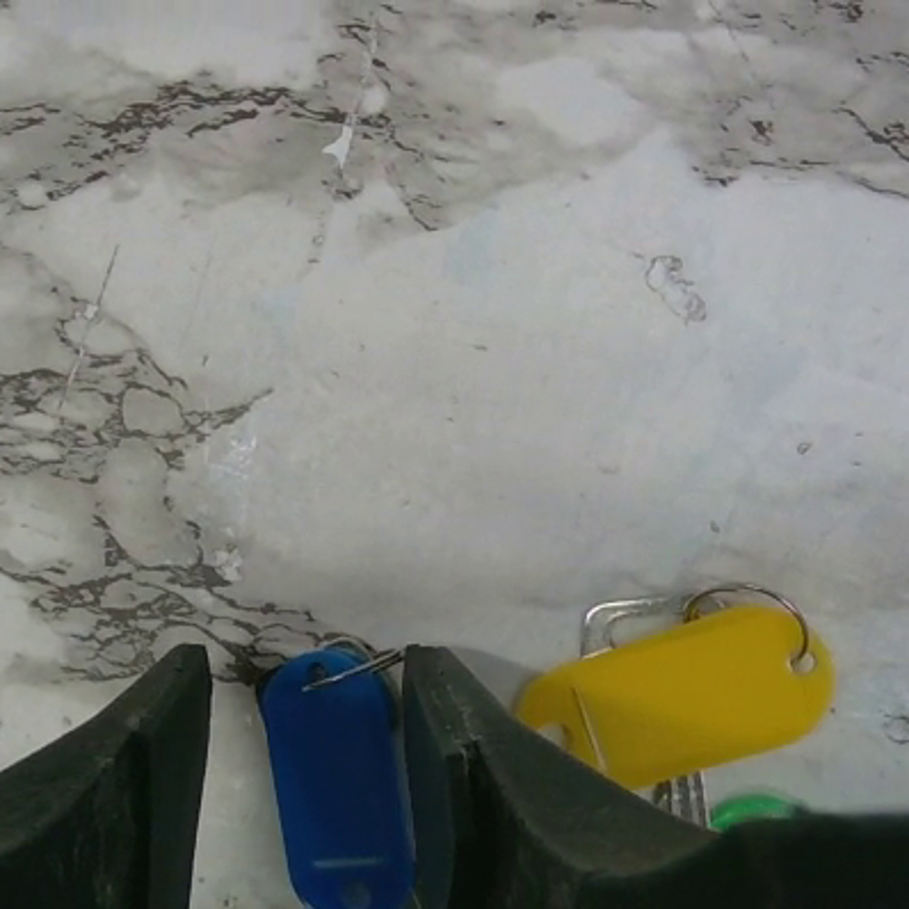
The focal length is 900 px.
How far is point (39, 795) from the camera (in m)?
0.085
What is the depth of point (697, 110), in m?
0.142
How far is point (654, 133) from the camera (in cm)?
14.3
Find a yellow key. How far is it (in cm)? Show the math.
Pixel: (704, 695)
Opposite edges: (657, 636), (701, 768)
Span in the image = sqrt((701 - 657)^2 + (768 - 636)^2) = 139 px
True span ≈ 2.2 cm
Depth = focal length * true span / span in the image = 900 * 2.2 / 139 = 14.2 cm
